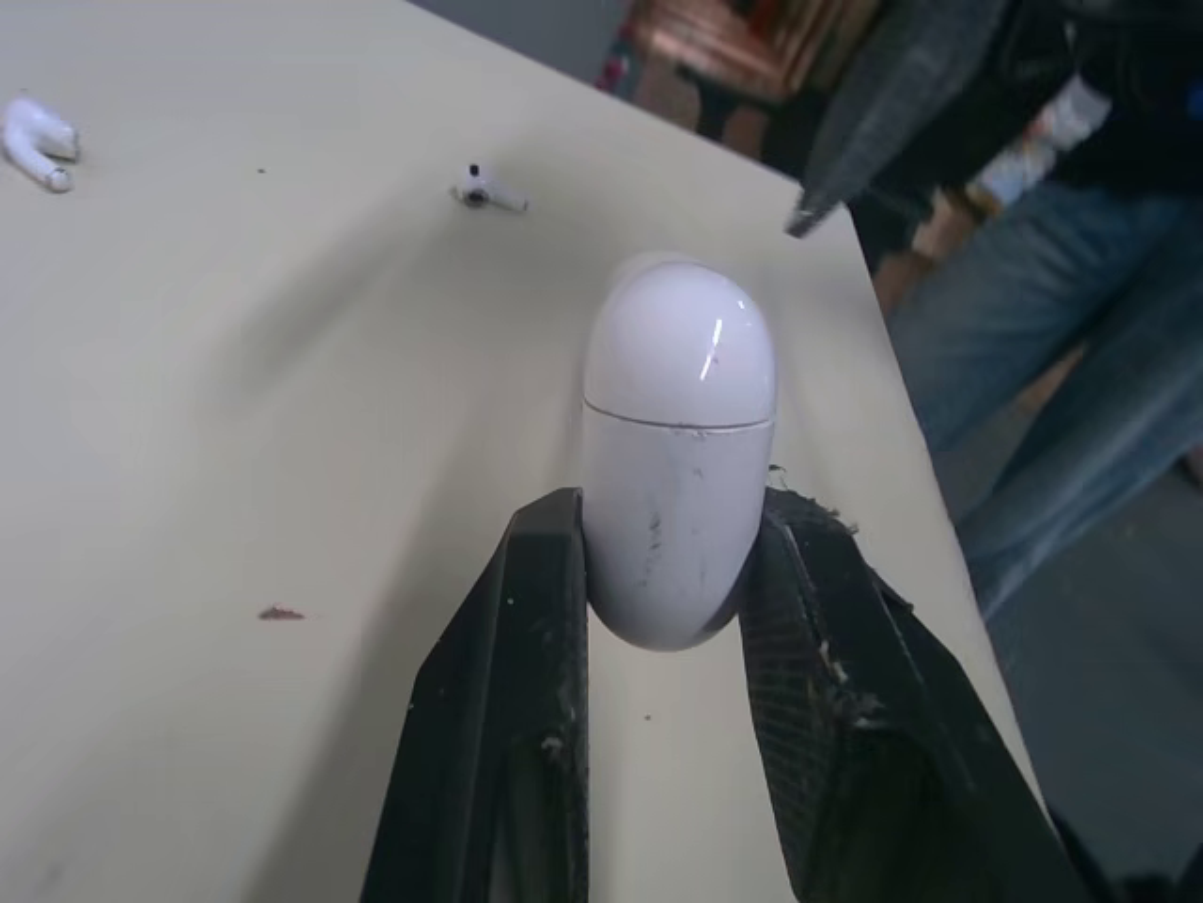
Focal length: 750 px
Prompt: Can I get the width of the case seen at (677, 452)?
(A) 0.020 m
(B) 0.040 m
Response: (A)

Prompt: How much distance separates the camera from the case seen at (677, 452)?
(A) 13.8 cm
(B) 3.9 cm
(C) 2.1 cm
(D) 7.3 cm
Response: (D)

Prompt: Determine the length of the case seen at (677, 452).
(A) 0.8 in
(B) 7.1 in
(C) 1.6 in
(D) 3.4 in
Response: (C)

